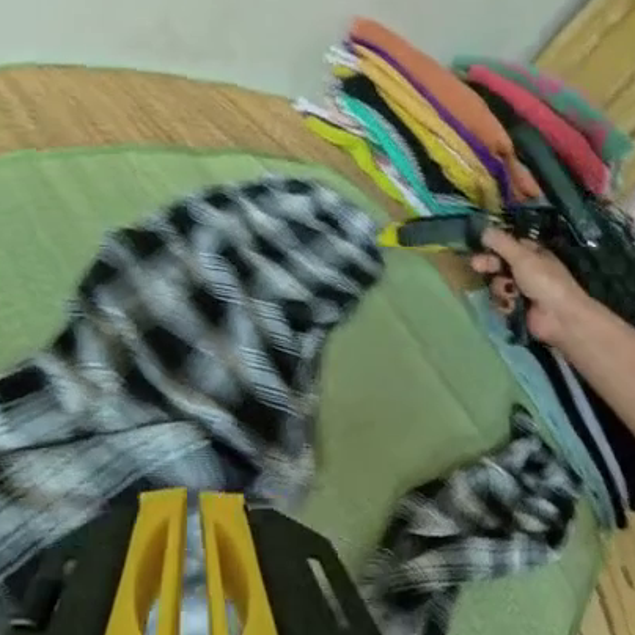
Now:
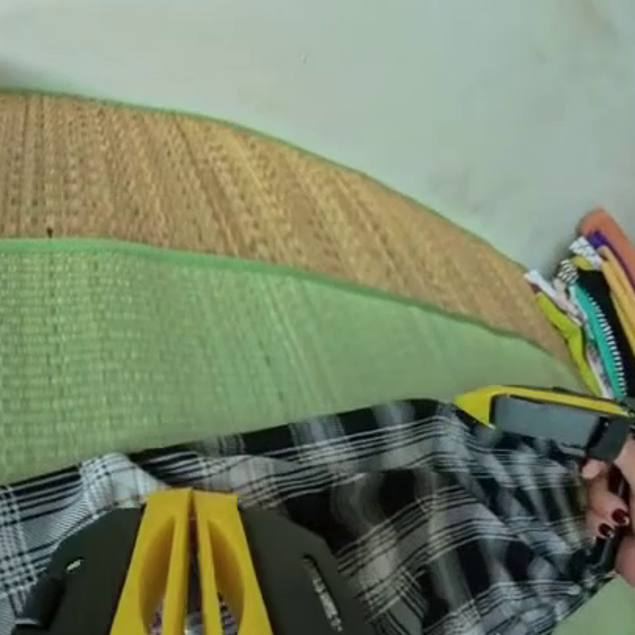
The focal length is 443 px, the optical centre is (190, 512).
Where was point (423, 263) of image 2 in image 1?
[90, 122]
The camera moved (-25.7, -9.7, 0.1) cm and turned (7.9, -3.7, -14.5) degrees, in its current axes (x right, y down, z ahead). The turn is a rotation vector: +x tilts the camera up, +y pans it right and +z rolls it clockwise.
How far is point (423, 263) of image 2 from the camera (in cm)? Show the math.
Match in image 1: (90, 122)
Lens distortion: too large to triangulate
Depth by eye ≈ 43.6 cm
